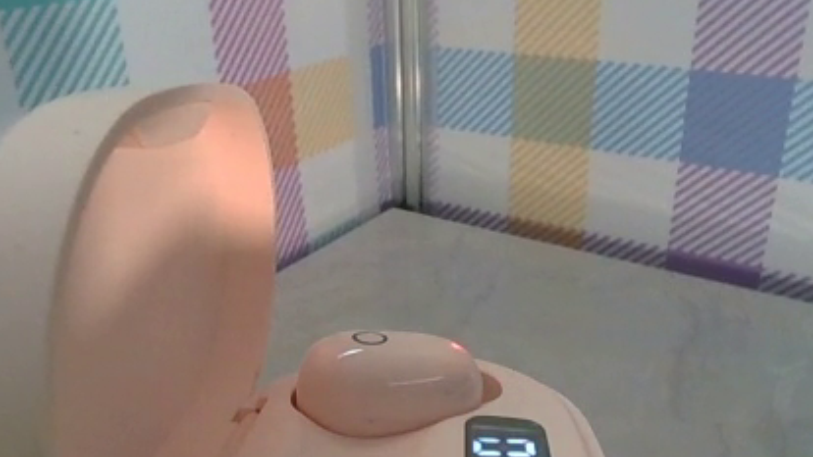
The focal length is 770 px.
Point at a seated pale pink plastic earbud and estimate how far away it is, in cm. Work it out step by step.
Position in the image: (385, 379)
Opposite edges: (297, 384), (482, 384)
Apparent size = 482 - 297 = 185 px
Real size: about 2.0 cm
Distance = focal length * real size / apparent size = 770 * 2.0 / 185 = 8.3 cm
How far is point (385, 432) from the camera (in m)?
0.079
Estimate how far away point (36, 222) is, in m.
0.046
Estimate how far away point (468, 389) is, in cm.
8.4
